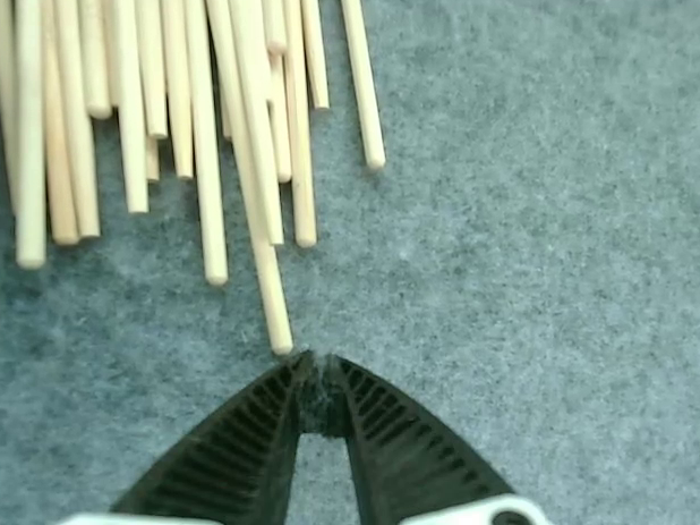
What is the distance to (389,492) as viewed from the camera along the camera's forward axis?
0.083m

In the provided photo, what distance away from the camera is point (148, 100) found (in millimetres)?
159

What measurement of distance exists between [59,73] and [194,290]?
7.6cm

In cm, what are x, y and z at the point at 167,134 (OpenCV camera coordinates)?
(-5.7, -4.0, 16.2)

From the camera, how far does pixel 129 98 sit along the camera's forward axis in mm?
156

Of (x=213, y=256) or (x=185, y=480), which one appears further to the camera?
(x=213, y=256)

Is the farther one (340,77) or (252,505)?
(340,77)

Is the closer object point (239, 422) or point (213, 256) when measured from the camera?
point (239, 422)

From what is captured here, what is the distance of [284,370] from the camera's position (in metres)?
0.122

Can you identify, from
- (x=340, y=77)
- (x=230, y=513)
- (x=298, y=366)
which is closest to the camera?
(x=230, y=513)

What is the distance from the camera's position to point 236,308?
0.166 metres

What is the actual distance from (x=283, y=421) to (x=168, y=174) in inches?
3.87

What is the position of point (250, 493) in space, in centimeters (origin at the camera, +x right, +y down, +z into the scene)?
(-1.6, 3.8, 8.5)

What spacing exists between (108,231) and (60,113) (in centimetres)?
3.7

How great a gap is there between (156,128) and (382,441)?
0.117 metres

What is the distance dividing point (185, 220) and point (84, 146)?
0.115 ft

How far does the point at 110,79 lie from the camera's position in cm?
16.0

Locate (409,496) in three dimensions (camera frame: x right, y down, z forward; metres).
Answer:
(0.010, 0.037, 0.082)

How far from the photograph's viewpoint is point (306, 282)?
0.569ft

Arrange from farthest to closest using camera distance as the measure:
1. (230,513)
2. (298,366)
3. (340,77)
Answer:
(340,77)
(298,366)
(230,513)

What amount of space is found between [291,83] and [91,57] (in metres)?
0.061

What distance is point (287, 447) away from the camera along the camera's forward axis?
103mm

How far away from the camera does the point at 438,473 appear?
3.40 inches
